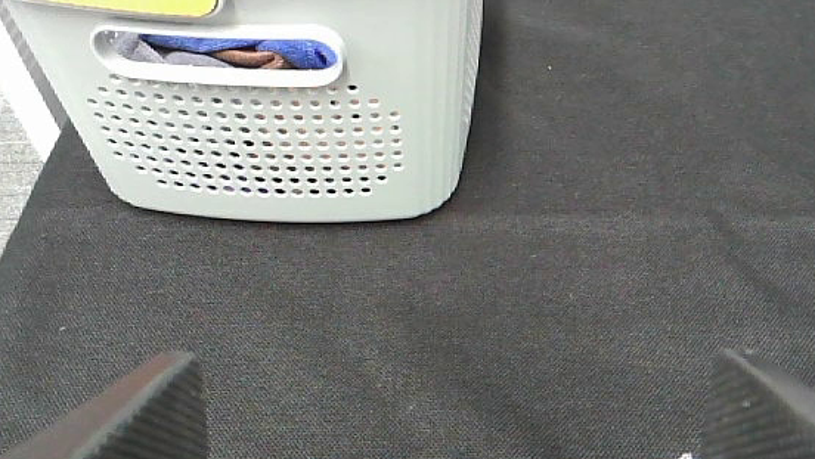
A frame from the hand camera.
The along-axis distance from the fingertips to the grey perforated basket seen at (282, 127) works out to 11.3 inches.
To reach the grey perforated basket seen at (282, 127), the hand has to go left.
